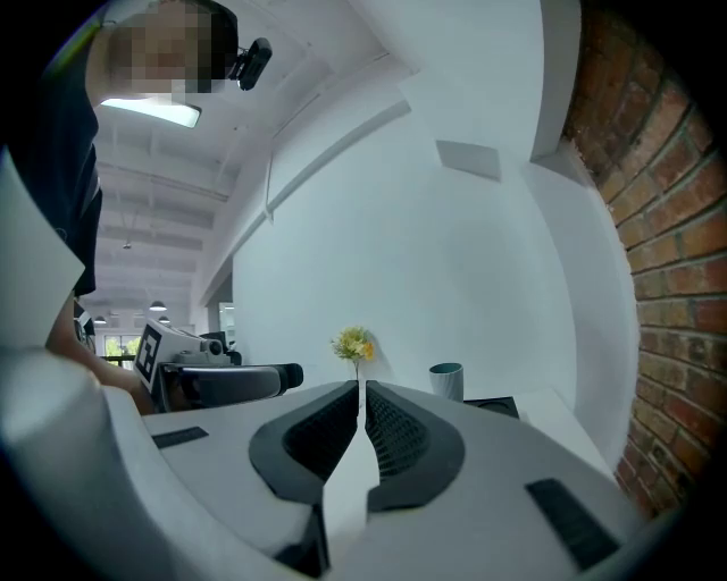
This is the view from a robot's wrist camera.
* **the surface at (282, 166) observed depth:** 116cm
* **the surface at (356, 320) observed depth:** 75cm
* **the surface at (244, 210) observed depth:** 156cm
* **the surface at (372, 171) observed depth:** 74cm
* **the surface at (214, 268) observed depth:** 229cm
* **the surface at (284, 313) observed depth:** 106cm
